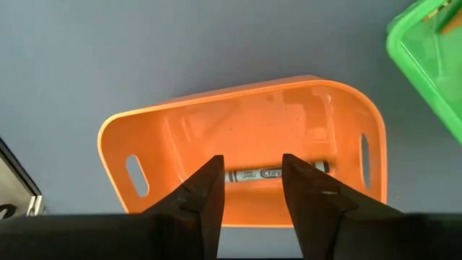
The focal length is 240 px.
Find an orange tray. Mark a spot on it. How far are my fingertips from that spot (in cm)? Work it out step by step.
Where the fingertips would meet: pixel (254, 169), depth ~ 10.9 cm
Orange tray: pixel (245, 144), depth ~ 18.1 cm
Forward = object depth - fingertip depth = 18.1 - 10.9 = 7.2 cm
Right of the fingertips ~ 0.0 cm
Down from the fingertips ~ -0.6 cm
Straight-line distance = sqrt(forward**2 + right**2 + down**2) = sqrt(7.2**2 + 0.0**2 + (-0.6)**2) = 7.2 cm
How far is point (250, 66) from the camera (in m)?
0.157
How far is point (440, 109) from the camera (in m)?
0.091
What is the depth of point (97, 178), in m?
0.242
